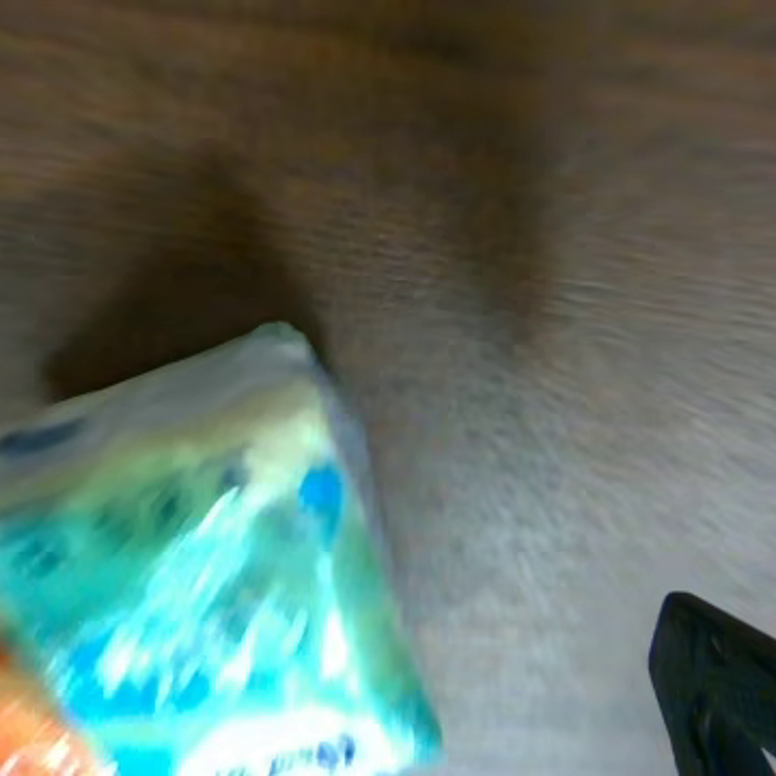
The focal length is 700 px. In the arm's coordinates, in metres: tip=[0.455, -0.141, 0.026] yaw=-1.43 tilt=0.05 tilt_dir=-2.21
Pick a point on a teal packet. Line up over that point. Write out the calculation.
Teal packet: at (154, 539)
Going straight down, the gripper lands at: (304, 636)
Offset right in the image ≈ -0.017 m
Offset up in the image ≈ 0.020 m
Image right, in the arm's axes = (cos(yaw), sin(yaw)) = (cos(-1.43), sin(-1.43)) = (0.140, -0.990)
Image up, in the arm's axes = (-sin(yaw), cos(yaw)) = (0.990, 0.140)
Move = offset right · image right + offset up · image up = -0.017 · (0.140, -0.990) + 0.020 · (0.990, 0.140) = (0.017, 0.020) m
Goal = tip + move = (0.455, -0.141) + (0.017, 0.020) = (0.472, -0.121) m
Length of the move = √(0.017² + 0.020²) = 0.026 m
Lined up before the move (within 0.02 m)? 0.026 ≥ 0.02, so no
